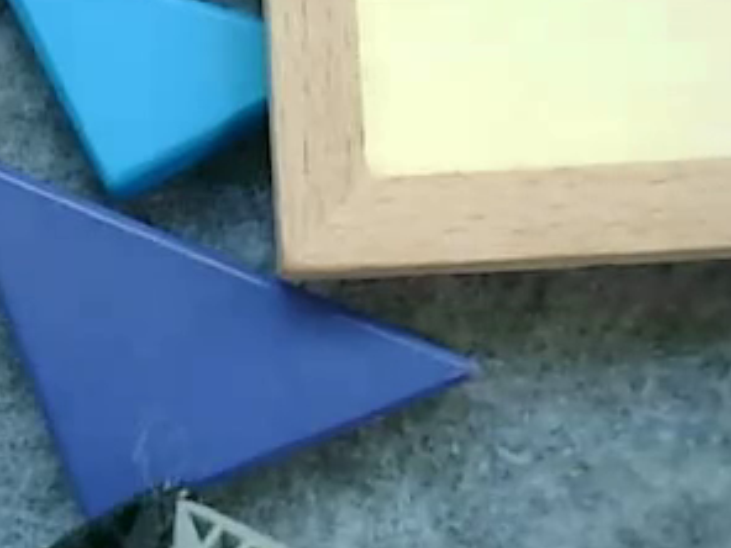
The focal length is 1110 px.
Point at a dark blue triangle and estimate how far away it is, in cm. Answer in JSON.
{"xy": [171, 346], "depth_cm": 12.4}
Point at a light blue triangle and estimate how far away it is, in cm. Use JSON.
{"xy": [146, 75], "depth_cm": 12.7}
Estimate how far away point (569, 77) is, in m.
0.13
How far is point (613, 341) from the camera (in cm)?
13.0
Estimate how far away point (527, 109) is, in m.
0.13
